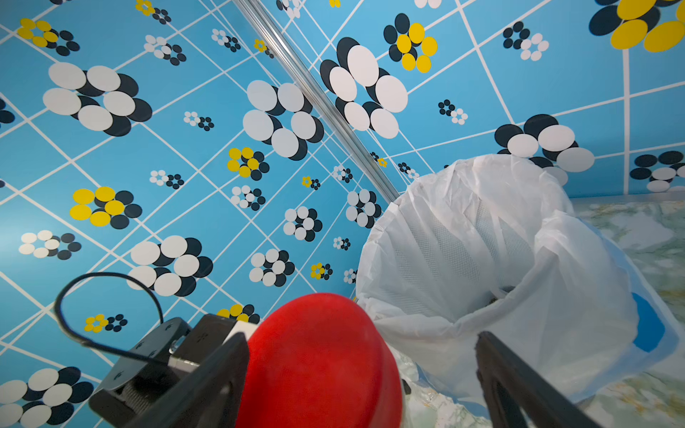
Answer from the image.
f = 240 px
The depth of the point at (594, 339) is 17 cm.
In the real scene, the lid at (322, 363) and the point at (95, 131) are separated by 65 cm, point to point.
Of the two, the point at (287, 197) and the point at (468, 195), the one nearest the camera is the point at (468, 195).
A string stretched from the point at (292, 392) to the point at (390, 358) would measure 4 cm.
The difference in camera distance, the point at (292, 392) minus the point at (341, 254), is -68 cm.
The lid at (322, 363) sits 9 cm from the camera.
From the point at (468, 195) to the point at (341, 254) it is 49 cm.
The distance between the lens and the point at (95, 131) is 46 cm.
